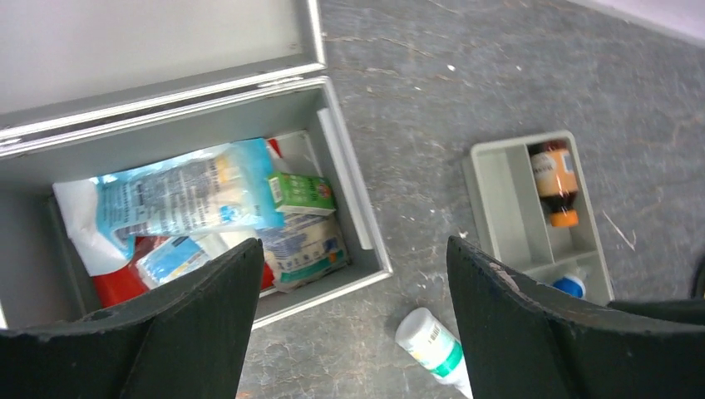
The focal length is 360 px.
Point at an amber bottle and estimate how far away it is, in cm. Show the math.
Position in the image: (551, 161)
Endpoints: (547, 142), (566, 226)
Apparent size = sqrt((566 - 547)^2 + (226 - 142)^2) = 86 px
Real size ≈ 10.0 cm
Depth = focal length * real size / apparent size = 360 * 10.0 / 86 = 41.9 cm
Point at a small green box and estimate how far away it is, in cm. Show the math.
Position in the image: (302, 193)
Endpoints: (272, 191), (332, 196)
Apparent size = sqrt((332 - 272)^2 + (196 - 191)^2) = 60 px
Real size ≈ 5.8 cm
Depth = focal length * real size / apparent size = 360 * 5.8 / 60 = 34.8 cm
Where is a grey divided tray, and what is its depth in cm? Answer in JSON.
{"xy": [539, 248], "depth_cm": 42.7}
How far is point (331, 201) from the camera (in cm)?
34.6
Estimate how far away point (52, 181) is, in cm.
28.3
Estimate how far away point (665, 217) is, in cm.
49.4
